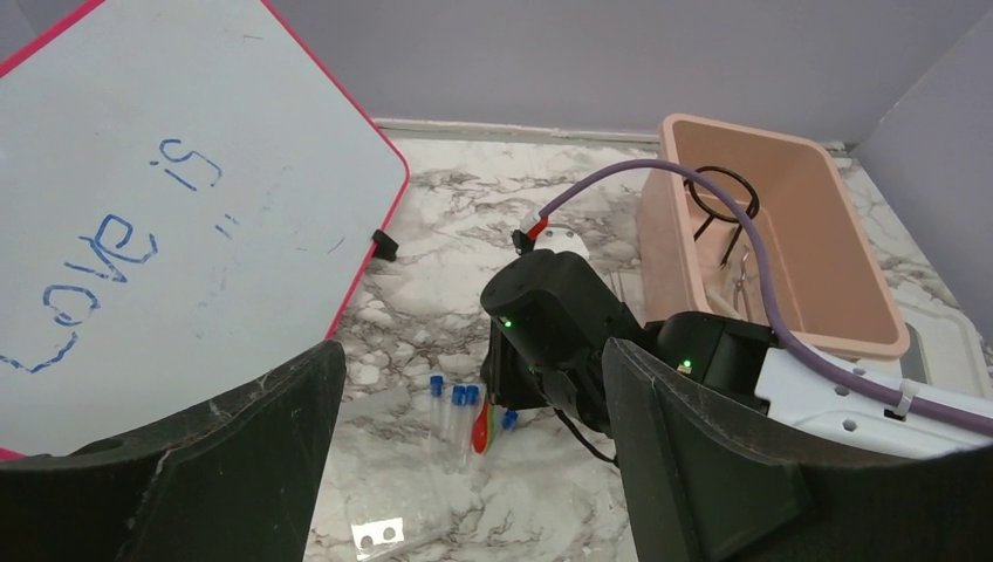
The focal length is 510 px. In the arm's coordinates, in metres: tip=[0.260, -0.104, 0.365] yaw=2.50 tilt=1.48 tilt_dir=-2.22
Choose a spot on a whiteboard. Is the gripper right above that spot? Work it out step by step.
Whiteboard: pixel (205, 176)
Going straight down, the gripper lands at: (418, 540)
Gap right in the picture ≈ -0.203 m
Gap up in the picture ≈ 0.244 m
Picture right, in the arm's axes = (cos(yaw), sin(yaw)) = (cos(2.50), sin(2.50)) = (-0.801, 0.598)
Picture up, in the arm's axes = (-sin(yaw), cos(yaw)) = (-0.598, -0.801)
Move = gap right * picture right + gap up * picture up = -0.203 * (-0.801, 0.598) + 0.244 * (-0.598, -0.801) = (0.017, -0.317) m
Goal = tip + move = (0.260, -0.104) + (0.017, -0.317) = (0.277, -0.421) m
Distance to move = sqrt(0.017^2 + (-0.317)^2) = 0.317 m
Lined up (within 0.02 m)? 0.317 >= 0.02, so no
